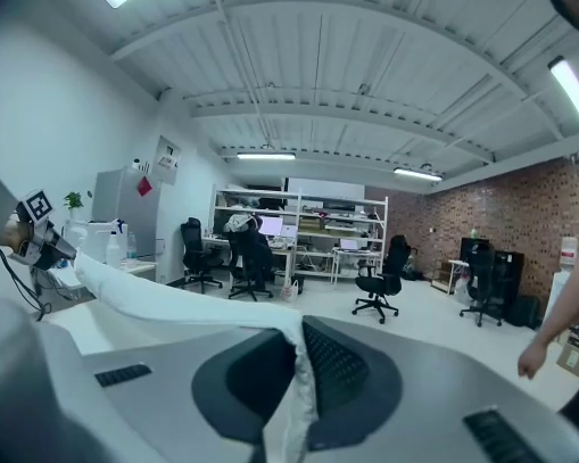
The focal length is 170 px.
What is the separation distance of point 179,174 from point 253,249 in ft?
5.31

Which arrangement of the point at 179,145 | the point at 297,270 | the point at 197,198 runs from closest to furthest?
the point at 179,145 → the point at 197,198 → the point at 297,270

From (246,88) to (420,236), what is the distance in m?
5.25

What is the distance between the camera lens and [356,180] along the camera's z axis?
3.92 meters

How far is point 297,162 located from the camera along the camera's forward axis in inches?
155.82

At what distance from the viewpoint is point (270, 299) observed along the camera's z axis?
236.4cm

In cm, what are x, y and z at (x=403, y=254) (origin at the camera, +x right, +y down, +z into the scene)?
(142.8, 28.7, 187.4)

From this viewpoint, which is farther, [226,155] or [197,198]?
[226,155]

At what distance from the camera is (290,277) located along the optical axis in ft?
9.28

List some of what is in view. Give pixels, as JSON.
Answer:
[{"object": "cloth", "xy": [162, 297]}]

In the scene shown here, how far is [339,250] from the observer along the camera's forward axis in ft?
10.21

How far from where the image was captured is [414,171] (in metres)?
2.83

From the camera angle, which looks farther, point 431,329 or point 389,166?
point 389,166

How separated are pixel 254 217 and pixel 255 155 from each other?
1551 millimetres

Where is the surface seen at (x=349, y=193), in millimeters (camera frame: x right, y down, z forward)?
(1969, -1240, 5305)

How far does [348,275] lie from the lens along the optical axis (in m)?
3.41

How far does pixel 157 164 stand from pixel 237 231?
1377mm

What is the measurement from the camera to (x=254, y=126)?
2.80m
